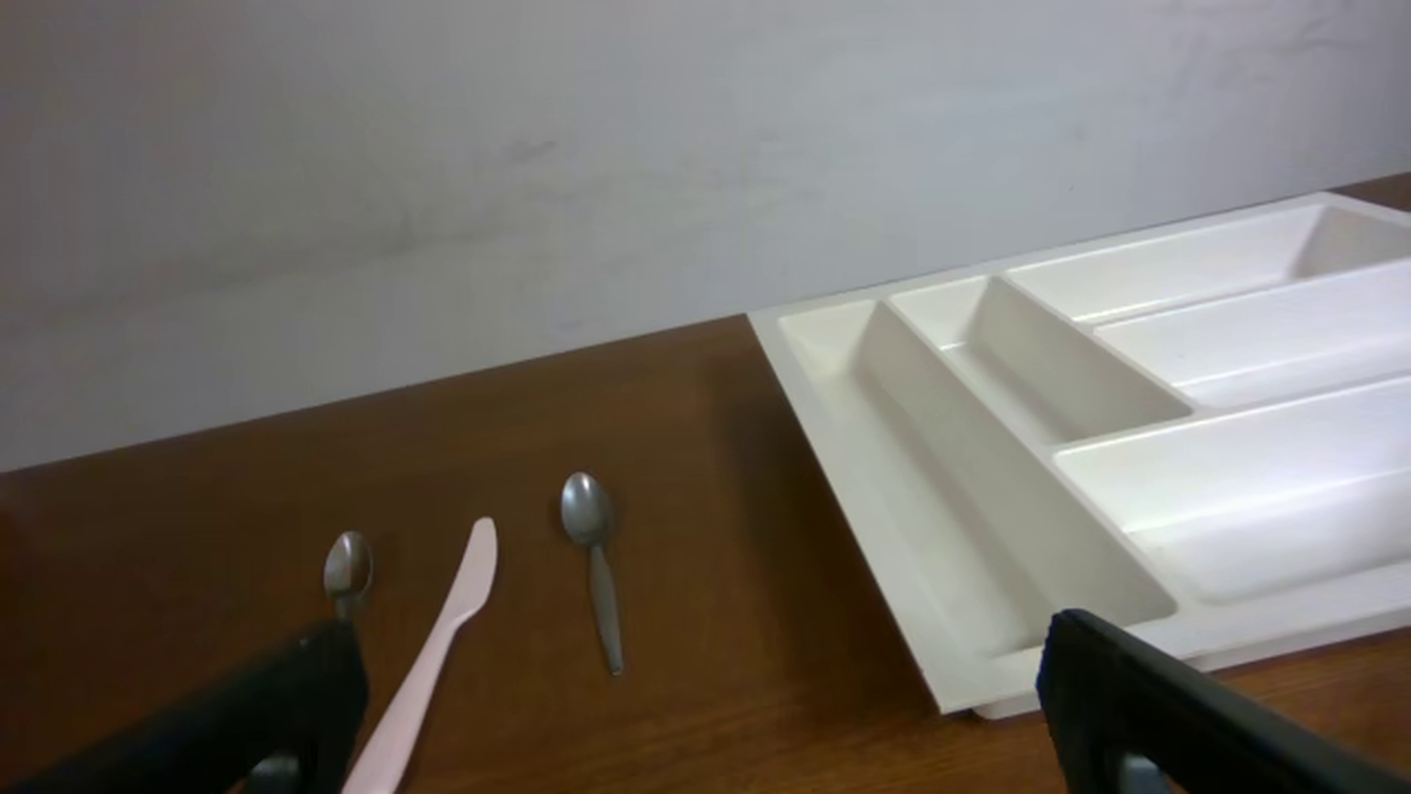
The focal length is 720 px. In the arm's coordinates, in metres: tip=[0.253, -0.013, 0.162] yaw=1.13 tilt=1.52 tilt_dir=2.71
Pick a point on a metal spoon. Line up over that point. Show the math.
Metal spoon: pixel (585, 508)
Going straight down, the gripper lands: below the image
Offset right in the image: about -0.095 m
Offset up in the image: about 0.250 m
Image right, in the arm's axes = (cos(yaw), sin(yaw)) = (cos(1.13), sin(1.13)) = (0.427, 0.904)
Image up, in the arm's axes = (-sin(yaw), cos(yaw)) = (-0.904, 0.427)
Move = offset right * image right + offset up * image up = -0.095 * (0.427, 0.904) + 0.250 * (-0.904, 0.427) = (-0.267, 0.021) m
Target = tip + move = (0.253, -0.013) + (-0.267, 0.021) = (-0.014, 0.008) m
Distance to move = sqrt((-0.267)^2 + 0.021^2) = 0.268 m
Lined up before the move (within 0.02 m)? 0.268 >= 0.02, so no
